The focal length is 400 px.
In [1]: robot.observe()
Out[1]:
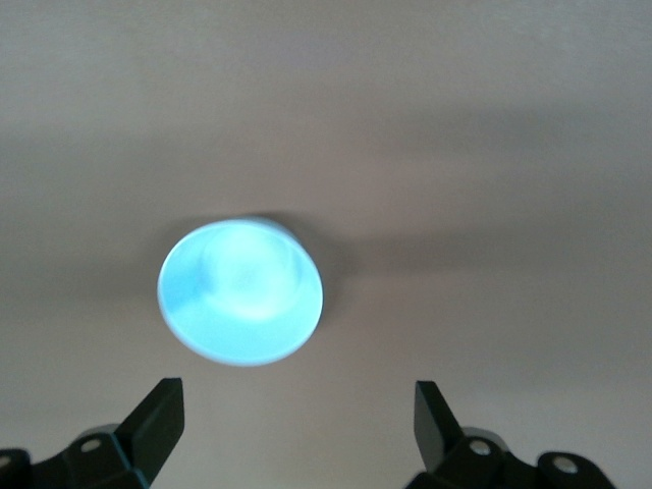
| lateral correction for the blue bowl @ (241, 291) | left |
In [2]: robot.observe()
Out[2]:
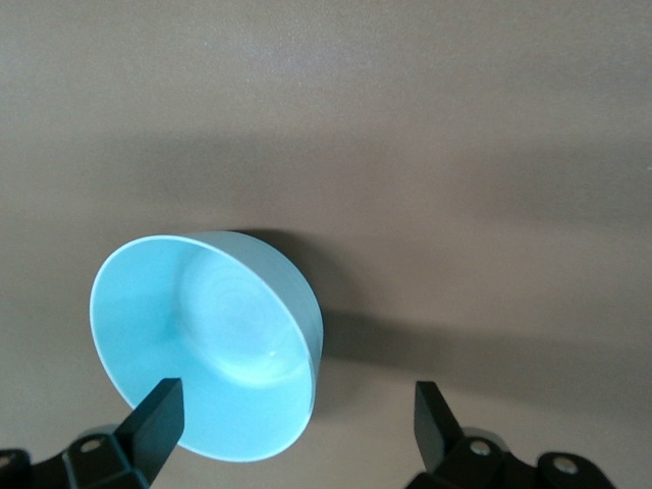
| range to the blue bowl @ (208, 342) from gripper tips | 9 centimeters |
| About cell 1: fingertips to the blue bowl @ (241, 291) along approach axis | 17 centimeters |
